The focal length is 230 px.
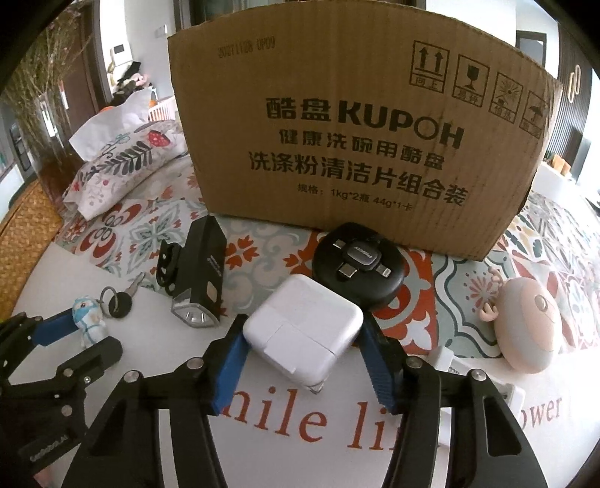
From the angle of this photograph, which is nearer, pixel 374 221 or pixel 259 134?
pixel 259 134

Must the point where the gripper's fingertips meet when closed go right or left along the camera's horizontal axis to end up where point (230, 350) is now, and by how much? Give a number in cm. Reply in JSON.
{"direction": "left", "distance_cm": 3.1}

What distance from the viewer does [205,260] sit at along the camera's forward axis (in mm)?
126

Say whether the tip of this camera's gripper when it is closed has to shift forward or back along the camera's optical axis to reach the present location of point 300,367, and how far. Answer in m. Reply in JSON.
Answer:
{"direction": "back", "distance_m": 0.044}

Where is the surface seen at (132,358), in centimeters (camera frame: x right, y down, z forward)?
(-11.1, 6.5, 11.0)

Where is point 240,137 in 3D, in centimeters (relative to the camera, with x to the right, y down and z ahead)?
(-3.7, -7.1, 11.9)

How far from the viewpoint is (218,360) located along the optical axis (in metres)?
0.078

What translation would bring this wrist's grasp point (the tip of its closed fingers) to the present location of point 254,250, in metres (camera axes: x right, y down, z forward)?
(-0.036, -0.042, 0.034)

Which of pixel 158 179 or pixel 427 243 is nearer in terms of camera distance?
pixel 427 243

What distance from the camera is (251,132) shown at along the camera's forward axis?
0.114 metres

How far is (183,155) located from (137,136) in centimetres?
8.2

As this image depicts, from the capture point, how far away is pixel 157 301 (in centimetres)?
13.7

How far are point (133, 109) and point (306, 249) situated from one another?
0.321 meters

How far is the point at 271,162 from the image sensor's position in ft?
0.422

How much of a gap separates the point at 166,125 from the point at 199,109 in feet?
0.730

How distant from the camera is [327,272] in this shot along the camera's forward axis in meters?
0.122

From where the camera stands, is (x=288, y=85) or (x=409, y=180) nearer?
(x=288, y=85)

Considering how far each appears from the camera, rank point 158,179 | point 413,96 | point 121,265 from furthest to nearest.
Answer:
point 158,179, point 121,265, point 413,96

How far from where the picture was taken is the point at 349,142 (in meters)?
0.106

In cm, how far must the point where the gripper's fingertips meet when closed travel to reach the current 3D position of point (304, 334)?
3.6

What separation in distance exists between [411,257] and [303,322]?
0.101 m

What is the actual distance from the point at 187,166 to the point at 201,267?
21.3 cm

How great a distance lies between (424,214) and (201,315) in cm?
14.3

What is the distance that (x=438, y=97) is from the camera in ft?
0.238

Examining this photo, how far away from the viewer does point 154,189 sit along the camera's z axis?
233 mm

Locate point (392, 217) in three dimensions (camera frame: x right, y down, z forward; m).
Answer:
(0.056, -0.026, 0.137)

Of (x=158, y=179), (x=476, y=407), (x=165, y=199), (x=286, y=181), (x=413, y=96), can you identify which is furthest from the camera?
(x=158, y=179)
